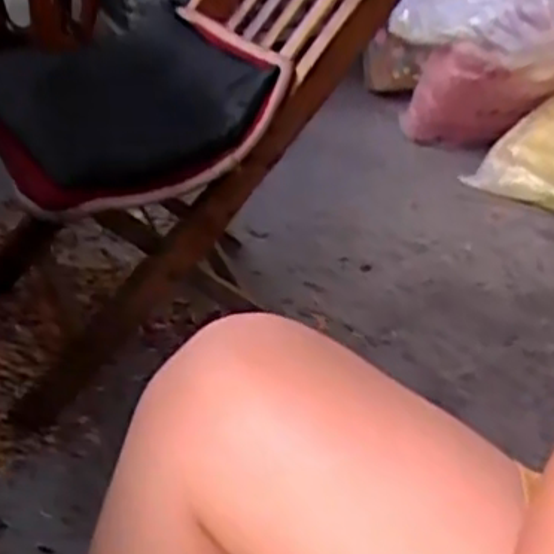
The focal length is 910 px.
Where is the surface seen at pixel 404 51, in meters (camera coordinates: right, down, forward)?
(0.241, -0.430, 1.756)

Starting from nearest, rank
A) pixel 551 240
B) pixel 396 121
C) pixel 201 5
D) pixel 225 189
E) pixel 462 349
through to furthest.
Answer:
pixel 225 189
pixel 201 5
pixel 462 349
pixel 551 240
pixel 396 121

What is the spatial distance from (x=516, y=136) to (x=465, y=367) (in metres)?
0.487

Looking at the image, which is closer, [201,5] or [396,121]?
[201,5]

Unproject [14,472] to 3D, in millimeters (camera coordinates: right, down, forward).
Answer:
(-318, 238, 1077)

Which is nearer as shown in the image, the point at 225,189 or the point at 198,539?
the point at 198,539

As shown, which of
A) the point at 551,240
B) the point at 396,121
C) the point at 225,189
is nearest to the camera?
the point at 225,189

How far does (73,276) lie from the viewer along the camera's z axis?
136.4 cm

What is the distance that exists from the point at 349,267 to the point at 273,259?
11.9 centimetres

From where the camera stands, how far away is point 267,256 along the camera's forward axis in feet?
4.673

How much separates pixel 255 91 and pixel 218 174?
0.101 meters

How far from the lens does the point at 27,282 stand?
4.351 feet

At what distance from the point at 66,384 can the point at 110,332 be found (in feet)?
0.297

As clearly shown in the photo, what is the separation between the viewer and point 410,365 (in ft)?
4.201

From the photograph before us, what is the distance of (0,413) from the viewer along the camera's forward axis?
1162 mm

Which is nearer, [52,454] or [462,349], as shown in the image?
[52,454]

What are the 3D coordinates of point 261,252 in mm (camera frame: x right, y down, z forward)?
(-25, -39, 1426)

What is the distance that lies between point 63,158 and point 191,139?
147 mm

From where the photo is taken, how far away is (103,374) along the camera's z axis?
3.951 feet

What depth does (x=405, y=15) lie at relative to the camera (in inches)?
56.72

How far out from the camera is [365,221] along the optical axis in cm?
148.8

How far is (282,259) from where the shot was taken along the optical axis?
1428mm

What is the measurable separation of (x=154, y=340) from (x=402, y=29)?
0.641 meters
